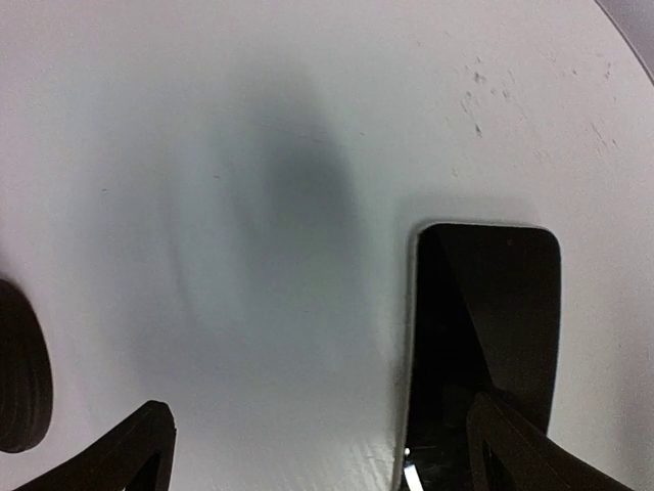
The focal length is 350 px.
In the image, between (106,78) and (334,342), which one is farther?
(106,78)

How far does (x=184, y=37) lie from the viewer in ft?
0.548

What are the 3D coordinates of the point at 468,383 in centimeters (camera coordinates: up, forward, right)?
(-5.9, 13.5, 6.4)

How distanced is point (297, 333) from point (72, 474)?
0.103 meters

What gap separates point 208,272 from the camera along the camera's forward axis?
149 mm

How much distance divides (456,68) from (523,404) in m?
0.167

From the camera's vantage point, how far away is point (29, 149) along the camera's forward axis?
0.166 metres

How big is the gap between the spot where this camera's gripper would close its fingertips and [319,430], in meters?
0.051

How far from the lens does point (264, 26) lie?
0.165 metres

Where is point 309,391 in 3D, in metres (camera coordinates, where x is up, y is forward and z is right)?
(-0.061, 0.140, -0.005)

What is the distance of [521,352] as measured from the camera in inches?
5.30

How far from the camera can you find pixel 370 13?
0.533ft

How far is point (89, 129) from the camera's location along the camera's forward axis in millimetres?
163

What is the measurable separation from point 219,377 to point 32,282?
4.97 inches

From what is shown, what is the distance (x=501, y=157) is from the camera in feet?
0.487

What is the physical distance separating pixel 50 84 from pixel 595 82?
13.75 inches

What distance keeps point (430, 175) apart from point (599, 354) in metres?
0.127

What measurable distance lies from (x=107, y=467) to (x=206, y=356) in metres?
0.087

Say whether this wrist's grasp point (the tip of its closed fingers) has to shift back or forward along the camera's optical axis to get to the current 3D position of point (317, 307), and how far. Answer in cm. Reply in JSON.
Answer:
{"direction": "forward", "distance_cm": 5.1}

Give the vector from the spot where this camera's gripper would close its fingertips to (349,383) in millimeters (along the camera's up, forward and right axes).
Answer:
(-5, 46, 13)

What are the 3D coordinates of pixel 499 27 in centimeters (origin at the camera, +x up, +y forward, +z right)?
(12.7, 15.8, 10.4)

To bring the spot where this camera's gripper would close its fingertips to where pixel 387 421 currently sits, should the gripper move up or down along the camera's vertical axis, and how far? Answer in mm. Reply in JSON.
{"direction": "down", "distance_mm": 23}

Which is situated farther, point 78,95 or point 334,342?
point 78,95

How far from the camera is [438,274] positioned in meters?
0.141
